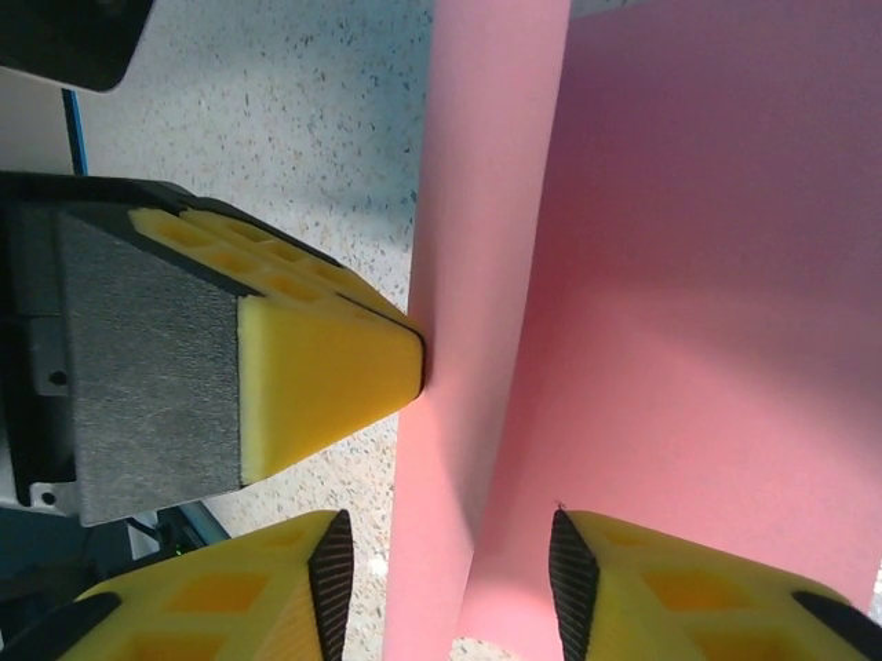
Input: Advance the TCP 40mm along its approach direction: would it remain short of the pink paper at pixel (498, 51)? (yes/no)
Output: yes
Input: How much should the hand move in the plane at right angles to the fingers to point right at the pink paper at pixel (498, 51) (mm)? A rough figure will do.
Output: 9mm right and 76mm up should do it.
